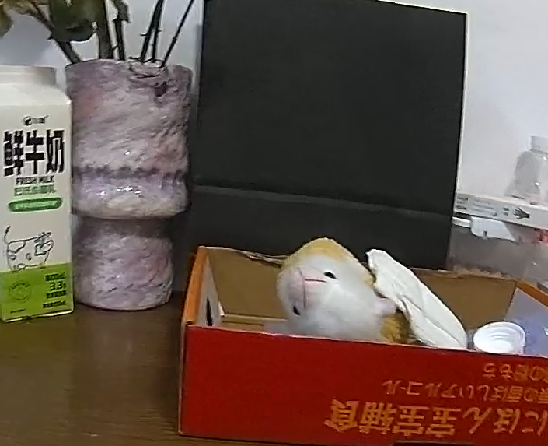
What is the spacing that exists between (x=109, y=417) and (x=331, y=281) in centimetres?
16.1

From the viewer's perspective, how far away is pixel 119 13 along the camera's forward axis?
48.2 cm

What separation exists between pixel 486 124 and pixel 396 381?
0.449m

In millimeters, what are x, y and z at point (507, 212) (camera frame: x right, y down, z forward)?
(239, -18, 561)

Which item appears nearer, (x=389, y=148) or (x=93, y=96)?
(x=93, y=96)

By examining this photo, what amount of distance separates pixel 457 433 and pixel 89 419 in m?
0.233

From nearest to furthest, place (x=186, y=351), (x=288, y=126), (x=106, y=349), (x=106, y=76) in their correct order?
1. (x=186, y=351)
2. (x=106, y=349)
3. (x=106, y=76)
4. (x=288, y=126)

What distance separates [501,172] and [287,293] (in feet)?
1.506

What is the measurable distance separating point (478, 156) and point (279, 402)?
47.0 centimetres

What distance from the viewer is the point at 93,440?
0.308 metres

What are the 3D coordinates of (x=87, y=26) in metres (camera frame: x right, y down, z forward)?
(-0.166, -0.191, 0.507)

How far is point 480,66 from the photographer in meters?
0.660

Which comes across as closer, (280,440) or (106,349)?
(280,440)

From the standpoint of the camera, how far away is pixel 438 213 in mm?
556

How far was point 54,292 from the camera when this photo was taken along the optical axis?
508 millimetres

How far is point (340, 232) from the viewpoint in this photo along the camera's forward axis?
55.4 centimetres

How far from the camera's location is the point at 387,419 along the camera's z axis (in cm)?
33.0

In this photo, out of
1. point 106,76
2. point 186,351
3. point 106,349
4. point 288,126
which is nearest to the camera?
point 186,351

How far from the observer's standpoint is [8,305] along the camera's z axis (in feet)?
1.570

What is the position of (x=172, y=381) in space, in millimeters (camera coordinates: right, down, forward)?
(-72, 114, 404)

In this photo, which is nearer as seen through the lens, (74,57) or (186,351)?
(186,351)

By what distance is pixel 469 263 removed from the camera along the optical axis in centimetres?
58.9

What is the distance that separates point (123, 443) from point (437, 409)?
0.190 metres
